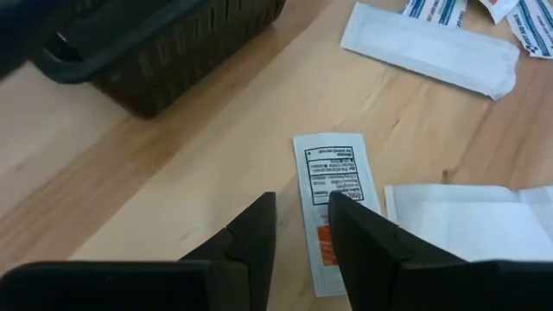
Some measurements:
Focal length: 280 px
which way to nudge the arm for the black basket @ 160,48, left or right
Easy: left.
